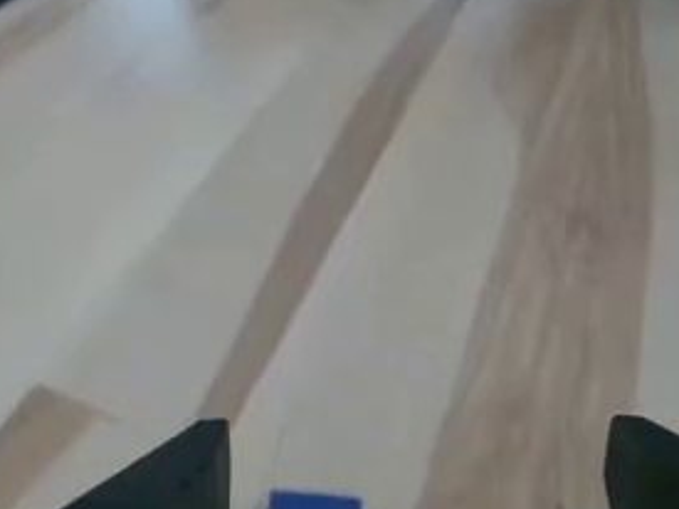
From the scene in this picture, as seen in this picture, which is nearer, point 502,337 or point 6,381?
point 6,381

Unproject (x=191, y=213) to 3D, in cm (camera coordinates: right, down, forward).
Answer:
(-4.3, -1.1, 22.9)

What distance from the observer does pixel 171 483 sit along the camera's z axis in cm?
7.9

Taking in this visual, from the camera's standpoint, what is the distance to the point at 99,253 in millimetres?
212

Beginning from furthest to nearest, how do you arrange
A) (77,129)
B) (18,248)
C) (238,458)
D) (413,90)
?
(413,90)
(77,129)
(18,248)
(238,458)

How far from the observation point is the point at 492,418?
0.194m

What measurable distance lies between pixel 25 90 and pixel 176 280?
96 mm

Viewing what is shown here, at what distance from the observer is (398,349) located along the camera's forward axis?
205mm

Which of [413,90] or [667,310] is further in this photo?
[413,90]

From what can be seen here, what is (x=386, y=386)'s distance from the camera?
0.643 feet

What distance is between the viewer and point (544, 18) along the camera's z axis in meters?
0.360

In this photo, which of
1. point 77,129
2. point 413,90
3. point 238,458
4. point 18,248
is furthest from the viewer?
point 413,90

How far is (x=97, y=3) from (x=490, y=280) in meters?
0.185

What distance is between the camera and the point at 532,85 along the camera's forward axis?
31.6cm

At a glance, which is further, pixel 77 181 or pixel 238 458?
pixel 77 181

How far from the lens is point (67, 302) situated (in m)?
0.198

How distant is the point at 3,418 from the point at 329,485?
73 mm

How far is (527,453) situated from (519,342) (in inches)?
1.39

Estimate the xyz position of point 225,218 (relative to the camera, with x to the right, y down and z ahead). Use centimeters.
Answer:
(-3.3, -1.0, 23.0)

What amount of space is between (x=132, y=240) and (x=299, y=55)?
0.118 metres

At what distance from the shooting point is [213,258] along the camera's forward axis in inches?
8.57

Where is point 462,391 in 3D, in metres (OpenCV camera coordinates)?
(0.031, 0.035, 0.199)
